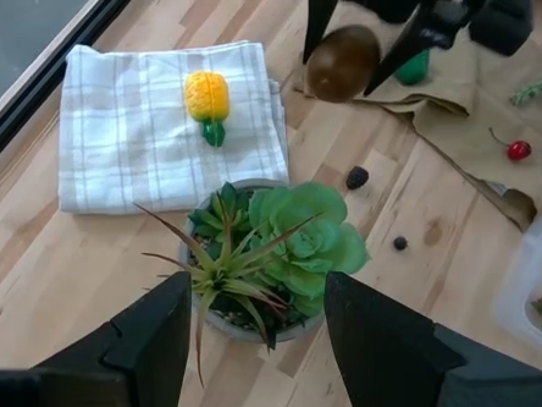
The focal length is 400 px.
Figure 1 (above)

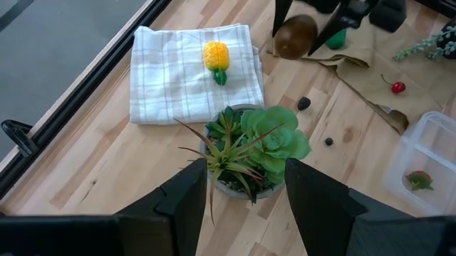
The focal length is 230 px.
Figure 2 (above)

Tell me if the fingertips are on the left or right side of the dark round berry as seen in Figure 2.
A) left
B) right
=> A
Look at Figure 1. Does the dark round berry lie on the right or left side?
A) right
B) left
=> A
